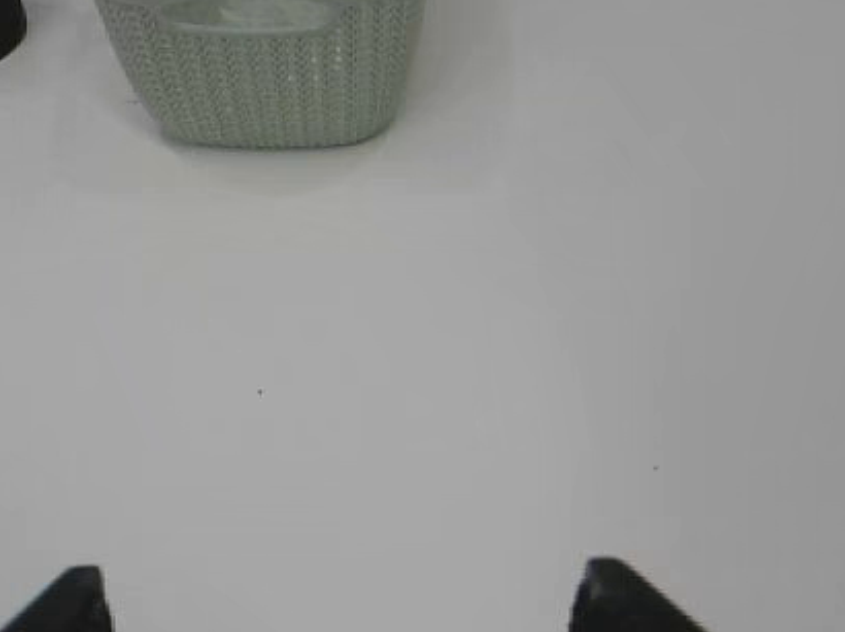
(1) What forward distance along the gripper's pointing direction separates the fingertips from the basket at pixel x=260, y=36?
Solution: About 35.1 cm.
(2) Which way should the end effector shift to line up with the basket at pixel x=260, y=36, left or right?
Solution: Left.
